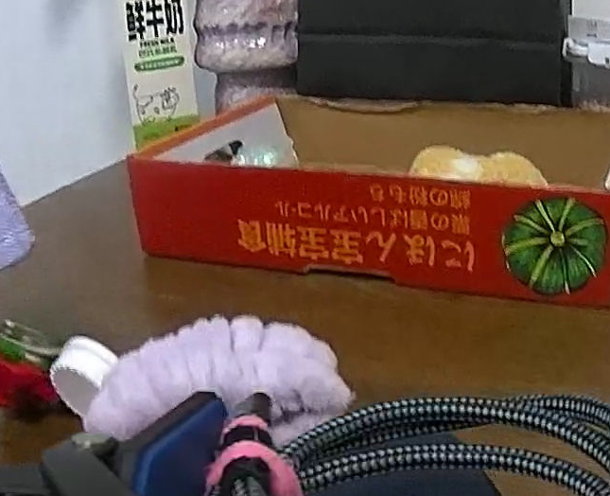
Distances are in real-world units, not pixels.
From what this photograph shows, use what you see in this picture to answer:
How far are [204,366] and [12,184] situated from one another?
94.5 cm

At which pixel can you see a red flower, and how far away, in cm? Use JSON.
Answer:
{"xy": [8, 372], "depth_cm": 30.7}

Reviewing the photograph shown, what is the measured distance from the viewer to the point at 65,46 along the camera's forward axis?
93.0 cm

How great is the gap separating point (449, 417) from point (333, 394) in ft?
0.394

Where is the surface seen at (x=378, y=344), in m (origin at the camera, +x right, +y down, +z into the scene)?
(0.037, 0.049, 0.358)

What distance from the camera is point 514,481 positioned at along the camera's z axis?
0.776ft

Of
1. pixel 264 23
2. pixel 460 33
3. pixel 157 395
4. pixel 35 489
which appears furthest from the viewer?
pixel 264 23

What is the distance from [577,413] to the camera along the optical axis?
12.8 centimetres

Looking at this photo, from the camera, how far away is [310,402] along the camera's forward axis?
0.837ft

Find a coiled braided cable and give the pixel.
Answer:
[446,462]

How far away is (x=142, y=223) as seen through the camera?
0.485m

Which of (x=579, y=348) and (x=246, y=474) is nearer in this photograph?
(x=246, y=474)

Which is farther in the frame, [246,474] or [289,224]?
[289,224]

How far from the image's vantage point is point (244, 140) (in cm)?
59.8

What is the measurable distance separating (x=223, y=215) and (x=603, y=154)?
31.7 cm

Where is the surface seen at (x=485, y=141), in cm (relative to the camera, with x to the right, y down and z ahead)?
(15.3, -9.1, 58.2)

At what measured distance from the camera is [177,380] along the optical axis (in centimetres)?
25.3

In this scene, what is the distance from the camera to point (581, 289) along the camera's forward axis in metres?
0.368

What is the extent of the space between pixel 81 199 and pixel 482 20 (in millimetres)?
398
